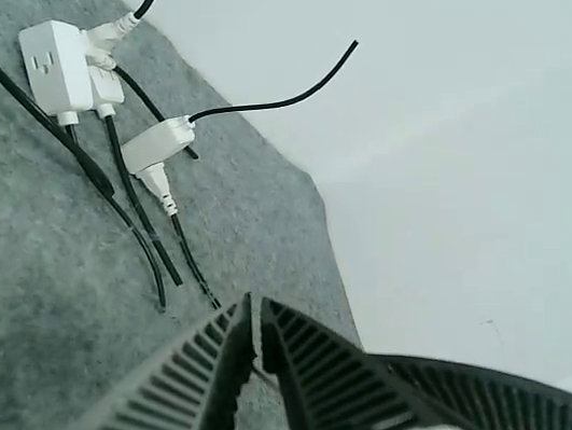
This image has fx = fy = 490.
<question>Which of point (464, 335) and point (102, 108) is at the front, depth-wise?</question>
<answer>point (102, 108)</answer>
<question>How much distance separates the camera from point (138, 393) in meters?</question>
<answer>0.085</answer>
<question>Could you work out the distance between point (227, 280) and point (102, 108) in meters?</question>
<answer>0.166</answer>
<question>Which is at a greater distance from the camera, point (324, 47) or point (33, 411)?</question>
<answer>point (324, 47)</answer>
